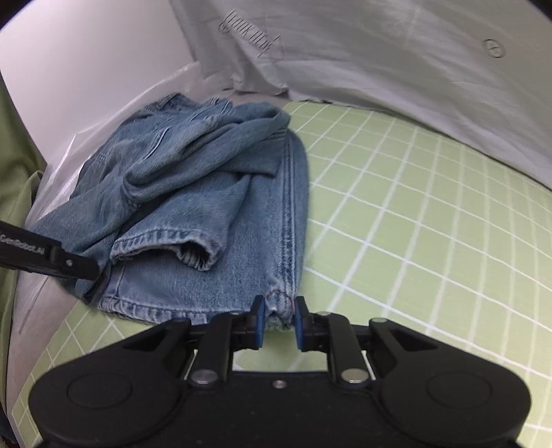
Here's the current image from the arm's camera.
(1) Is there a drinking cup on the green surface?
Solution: No, there isn't one.
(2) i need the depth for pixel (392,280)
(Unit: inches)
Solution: 7.5 in.
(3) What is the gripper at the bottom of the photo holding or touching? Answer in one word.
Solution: Denim
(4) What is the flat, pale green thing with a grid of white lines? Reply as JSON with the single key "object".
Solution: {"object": "mat"}
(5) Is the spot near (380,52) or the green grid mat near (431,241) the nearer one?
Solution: The green grid mat.
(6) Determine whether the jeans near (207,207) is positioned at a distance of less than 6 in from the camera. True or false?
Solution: False.
